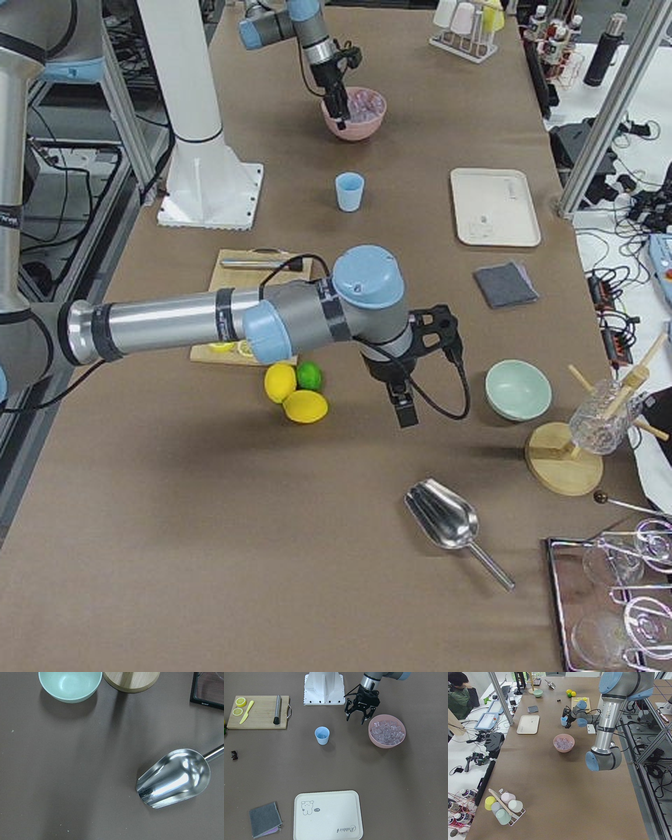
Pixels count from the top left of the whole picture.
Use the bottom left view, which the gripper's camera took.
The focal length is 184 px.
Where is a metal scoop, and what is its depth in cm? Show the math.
Position in the image: (175, 778)
Opposite edges: (178, 749), (193, 796)
Size in pixels = sqrt((193 - 178)^2 + (796 - 749)^2) = 49 px
Physical size: about 9.7 cm
Distance = focal length * physical size / size in pixels = 184 * 9.7 / 49 = 36.4 cm
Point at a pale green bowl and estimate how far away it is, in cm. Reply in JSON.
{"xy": [70, 673], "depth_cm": 43.8}
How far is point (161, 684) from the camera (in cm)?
45.6
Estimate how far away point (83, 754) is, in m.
0.407
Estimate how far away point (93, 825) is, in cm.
37.5
